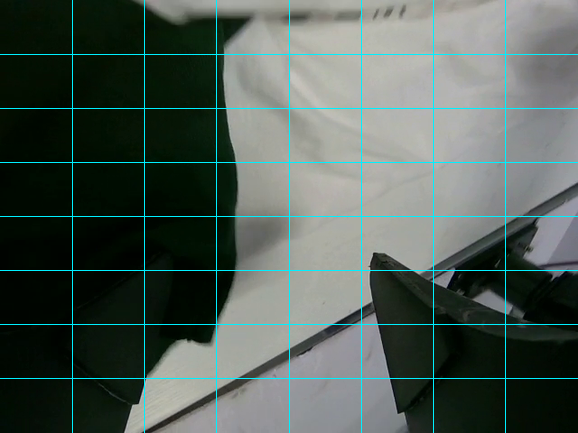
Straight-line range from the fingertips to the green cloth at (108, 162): 7 cm.
